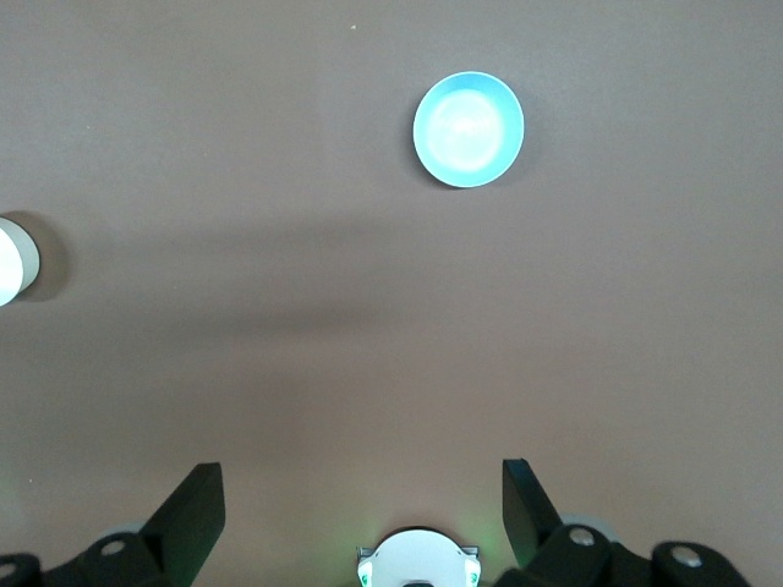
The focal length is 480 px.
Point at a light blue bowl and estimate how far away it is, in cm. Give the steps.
Pixel: (469, 122)
Endpoints: (468, 72), (468, 186)
Size in the image = 186 - 72 = 114 px
Physical size: about 12.2 cm
Depth = focal length * physical size / size in the image = 480 * 12.2 / 114 = 51.4 cm
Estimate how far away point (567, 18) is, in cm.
51.2
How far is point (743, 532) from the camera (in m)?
0.694
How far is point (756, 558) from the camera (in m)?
0.707
